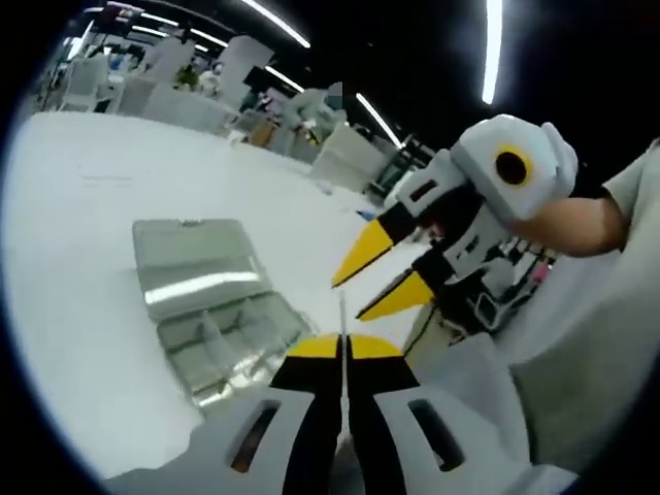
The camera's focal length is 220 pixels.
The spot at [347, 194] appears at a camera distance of 1.432m.
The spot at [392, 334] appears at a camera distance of 0.403m.
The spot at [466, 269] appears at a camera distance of 0.132m.
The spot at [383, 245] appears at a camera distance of 0.135m.
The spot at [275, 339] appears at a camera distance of 0.252m.
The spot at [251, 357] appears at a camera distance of 0.211m.
